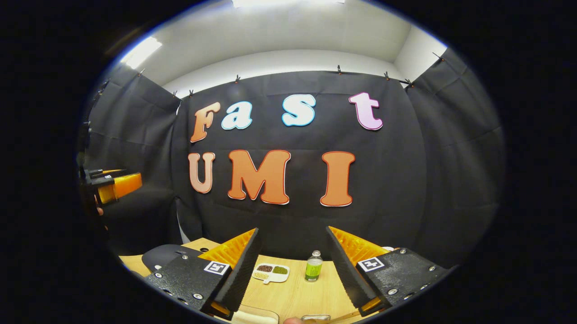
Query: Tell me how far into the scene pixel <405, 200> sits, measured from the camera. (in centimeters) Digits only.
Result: 57.5
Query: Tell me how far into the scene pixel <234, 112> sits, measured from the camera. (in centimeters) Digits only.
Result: 84.4
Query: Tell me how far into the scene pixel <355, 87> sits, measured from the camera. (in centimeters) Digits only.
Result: 73.7
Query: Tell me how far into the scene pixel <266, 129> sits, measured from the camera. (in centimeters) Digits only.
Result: 78.2
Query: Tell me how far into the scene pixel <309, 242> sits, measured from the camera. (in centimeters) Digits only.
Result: 65.7
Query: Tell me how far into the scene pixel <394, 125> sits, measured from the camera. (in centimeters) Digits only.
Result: 65.4
